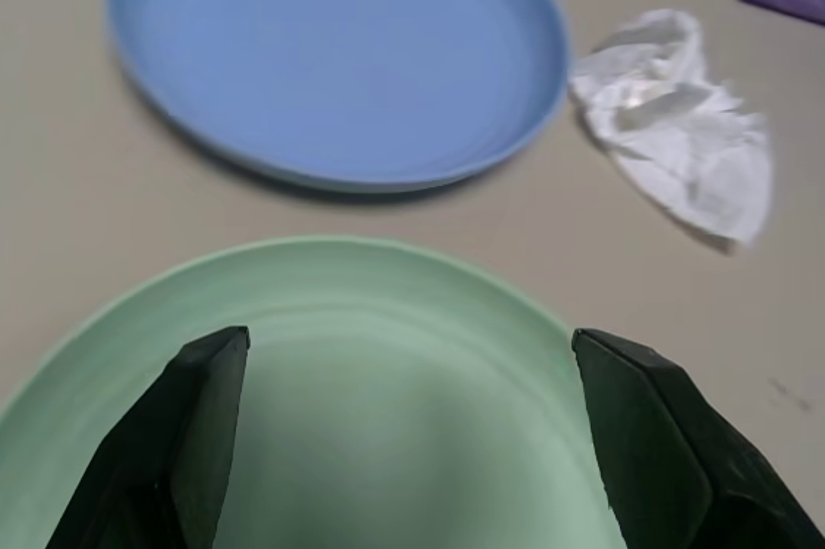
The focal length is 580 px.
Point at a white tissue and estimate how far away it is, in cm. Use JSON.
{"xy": [673, 129], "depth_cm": 25.1}
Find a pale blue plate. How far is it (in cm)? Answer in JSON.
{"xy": [334, 59], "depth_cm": 25.5}
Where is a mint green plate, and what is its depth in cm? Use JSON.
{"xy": [412, 437], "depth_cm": 18.3}
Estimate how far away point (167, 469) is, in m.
0.08
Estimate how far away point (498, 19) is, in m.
0.27
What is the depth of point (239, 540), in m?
0.16
